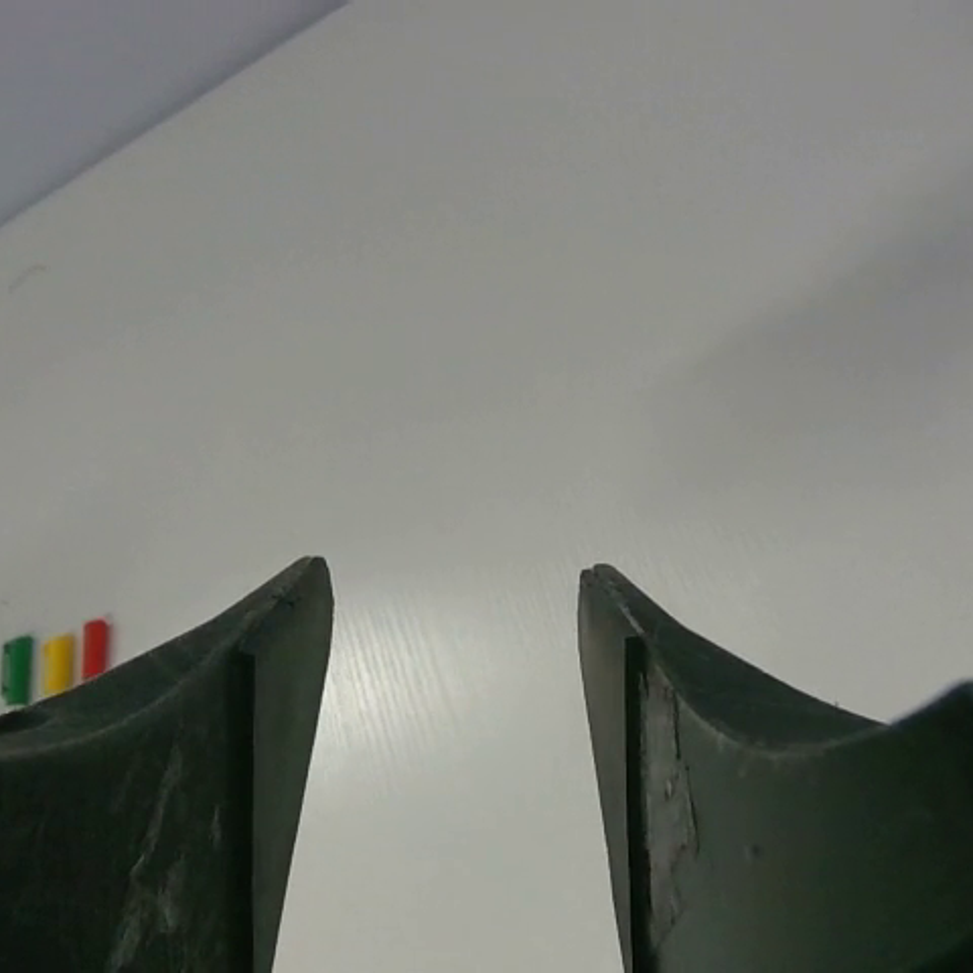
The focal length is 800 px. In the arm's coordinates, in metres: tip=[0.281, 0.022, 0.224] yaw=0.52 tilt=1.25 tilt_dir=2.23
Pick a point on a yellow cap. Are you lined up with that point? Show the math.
Yellow cap: pixel (57, 649)
Going straight down, the gripper lands at: (672, 679)
Offset right in the image: about -0.352 m
Offset up in the image: about 0.027 m
Image right, in the arm's axes = (cos(yaw), sin(yaw)) = (cos(0.52), sin(0.52)) = (0.868, 0.497)
Image up, in the arm's axes = (-sin(yaw), cos(yaw)) = (-0.497, 0.868)
Move = offset right * image right + offset up * image up = -0.352 * (0.868, 0.497) + 0.027 * (-0.497, 0.868) = (-0.319, -0.152) m
New position = tip + move = (0.281, 0.022) + (-0.319, -0.152) = (-0.038, -0.130) m
Length of the move = sqrt((-0.319)^2 + (-0.152)^2) = 0.353 m
Lined up (within 0.02 m)? 0.353 >= 0.02, so no
